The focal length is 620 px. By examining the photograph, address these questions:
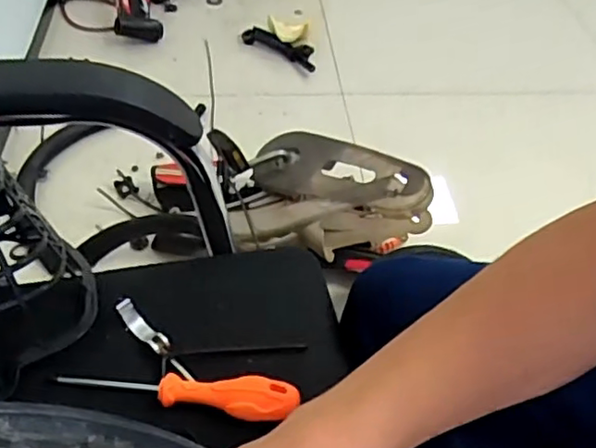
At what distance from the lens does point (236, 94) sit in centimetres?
154.2

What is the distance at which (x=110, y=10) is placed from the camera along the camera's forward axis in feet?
5.55

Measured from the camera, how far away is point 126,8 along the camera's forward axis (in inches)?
67.39

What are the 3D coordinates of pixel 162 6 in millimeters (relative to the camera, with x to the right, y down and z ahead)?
(-375, -599, 1720)

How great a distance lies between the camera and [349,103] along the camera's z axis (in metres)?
1.55

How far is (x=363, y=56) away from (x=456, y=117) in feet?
0.93

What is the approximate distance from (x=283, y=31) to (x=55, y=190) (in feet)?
2.60

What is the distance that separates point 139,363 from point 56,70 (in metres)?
0.23

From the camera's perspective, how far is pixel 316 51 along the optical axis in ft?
5.54

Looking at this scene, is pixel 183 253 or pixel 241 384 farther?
pixel 183 253

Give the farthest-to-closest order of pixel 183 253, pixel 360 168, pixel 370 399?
pixel 183 253 → pixel 360 168 → pixel 370 399

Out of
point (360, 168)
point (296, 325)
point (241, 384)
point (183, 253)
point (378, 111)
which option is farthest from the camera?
point (378, 111)

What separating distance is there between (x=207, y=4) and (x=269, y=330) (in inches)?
56.53

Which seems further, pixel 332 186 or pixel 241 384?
pixel 332 186

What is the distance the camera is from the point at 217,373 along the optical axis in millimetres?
505

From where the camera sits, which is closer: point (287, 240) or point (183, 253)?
point (287, 240)

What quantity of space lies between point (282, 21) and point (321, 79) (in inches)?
11.30

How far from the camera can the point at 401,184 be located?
1.01 metres

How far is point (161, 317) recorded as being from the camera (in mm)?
524

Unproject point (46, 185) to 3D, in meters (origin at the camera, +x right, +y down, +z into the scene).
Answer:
(-0.508, -0.078, 1.258)

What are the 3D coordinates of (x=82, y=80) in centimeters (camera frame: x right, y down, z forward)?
(-15.2, -10.1, 44.0)

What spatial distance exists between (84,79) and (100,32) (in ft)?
4.37

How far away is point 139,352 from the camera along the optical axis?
1.671 ft
